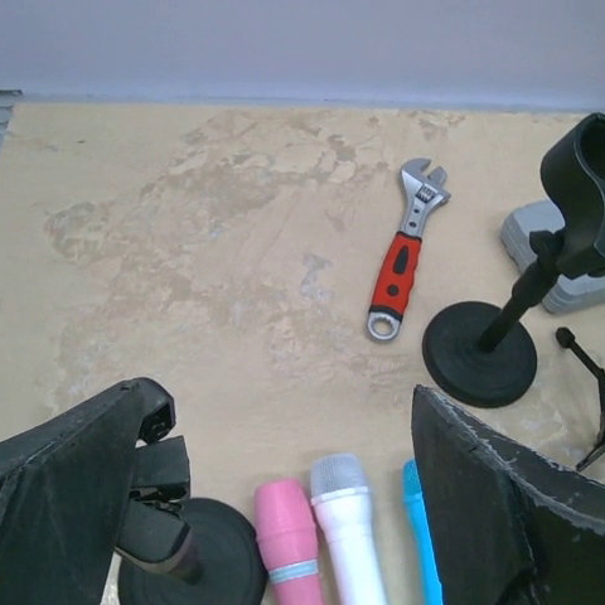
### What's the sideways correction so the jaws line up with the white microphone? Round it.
Right by 3 cm

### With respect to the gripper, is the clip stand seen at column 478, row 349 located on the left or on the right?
Right

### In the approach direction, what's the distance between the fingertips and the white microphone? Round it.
8 cm

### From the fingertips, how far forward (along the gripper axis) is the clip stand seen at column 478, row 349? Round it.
23 cm

